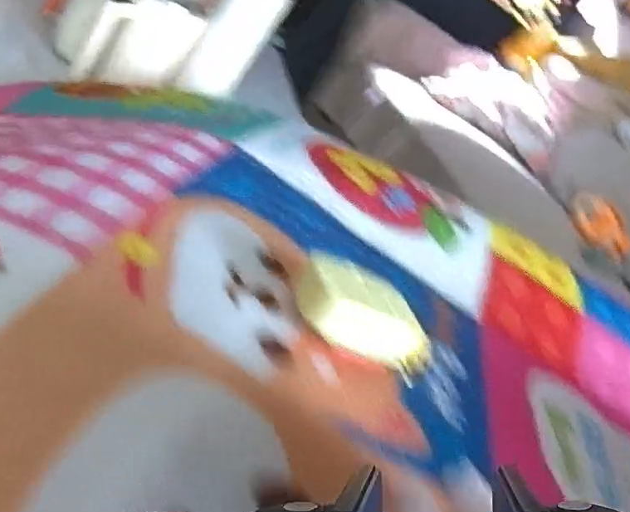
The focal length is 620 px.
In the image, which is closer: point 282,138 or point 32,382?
point 32,382

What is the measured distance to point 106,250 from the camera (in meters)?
0.240

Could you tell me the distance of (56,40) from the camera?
2.130 feet

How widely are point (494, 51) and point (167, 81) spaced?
1.978 meters

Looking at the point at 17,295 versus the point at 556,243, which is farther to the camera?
the point at 556,243

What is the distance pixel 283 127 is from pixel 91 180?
0.781ft

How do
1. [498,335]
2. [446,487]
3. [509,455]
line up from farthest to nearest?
[498,335]
[509,455]
[446,487]

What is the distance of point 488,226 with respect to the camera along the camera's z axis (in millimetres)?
520

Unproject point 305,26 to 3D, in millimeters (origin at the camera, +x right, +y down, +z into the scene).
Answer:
(-64, -874, 2262)

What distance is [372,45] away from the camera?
2067mm

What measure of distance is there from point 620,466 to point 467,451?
0.502ft

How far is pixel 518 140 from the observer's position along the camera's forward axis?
1937 mm

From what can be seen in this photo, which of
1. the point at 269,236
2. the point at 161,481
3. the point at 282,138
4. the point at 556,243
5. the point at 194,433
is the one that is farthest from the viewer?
the point at 556,243

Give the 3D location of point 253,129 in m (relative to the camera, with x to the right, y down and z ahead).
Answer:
(-0.047, -0.093, 0.455)

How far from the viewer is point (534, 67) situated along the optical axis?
2.197 m

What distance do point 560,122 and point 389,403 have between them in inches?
77.36

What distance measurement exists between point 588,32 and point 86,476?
2.738 m

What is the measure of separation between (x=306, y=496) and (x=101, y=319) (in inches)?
3.59

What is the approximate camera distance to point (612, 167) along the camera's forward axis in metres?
1.737

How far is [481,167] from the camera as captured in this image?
4.785ft

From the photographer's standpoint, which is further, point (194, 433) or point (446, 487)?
point (446, 487)

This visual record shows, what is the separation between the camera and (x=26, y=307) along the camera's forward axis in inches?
7.51

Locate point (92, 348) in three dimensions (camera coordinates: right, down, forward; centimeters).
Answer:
(-7.3, 2.8, 19.1)
